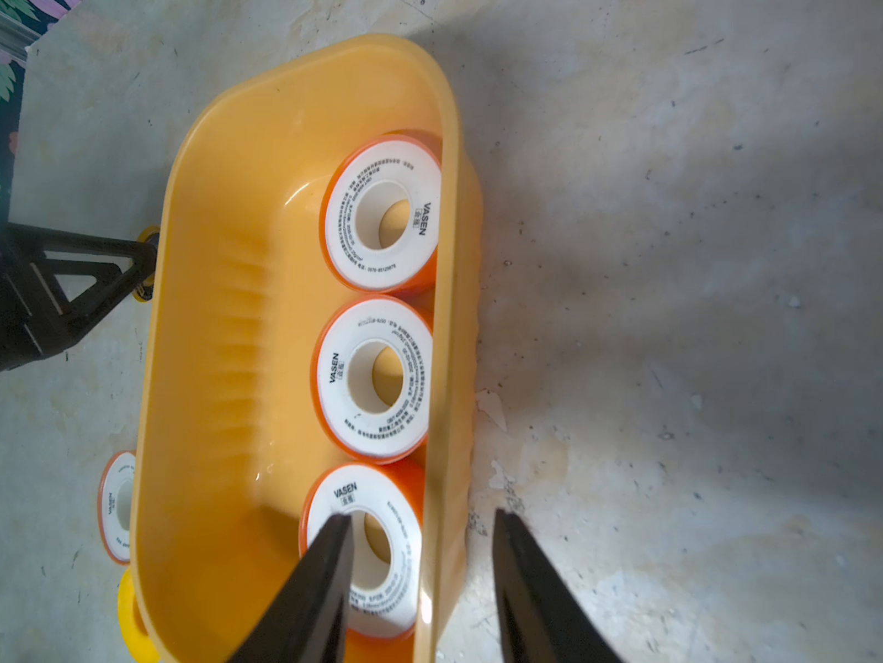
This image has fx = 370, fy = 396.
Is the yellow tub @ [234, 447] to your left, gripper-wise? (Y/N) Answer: Y
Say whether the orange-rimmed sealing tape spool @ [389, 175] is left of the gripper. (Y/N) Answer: Y
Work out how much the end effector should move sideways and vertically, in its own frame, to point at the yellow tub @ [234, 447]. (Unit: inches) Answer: left: 3.9 inches; down: 2.5 inches
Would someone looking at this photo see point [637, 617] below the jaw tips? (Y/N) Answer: Y
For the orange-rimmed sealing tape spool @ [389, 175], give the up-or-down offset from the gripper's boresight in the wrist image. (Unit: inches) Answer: up: 2.7 inches
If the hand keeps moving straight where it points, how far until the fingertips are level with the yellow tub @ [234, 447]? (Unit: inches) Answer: 3.7 inches
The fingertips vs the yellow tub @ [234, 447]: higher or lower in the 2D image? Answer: lower
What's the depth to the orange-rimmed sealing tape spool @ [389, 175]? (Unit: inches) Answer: 6.8 inches
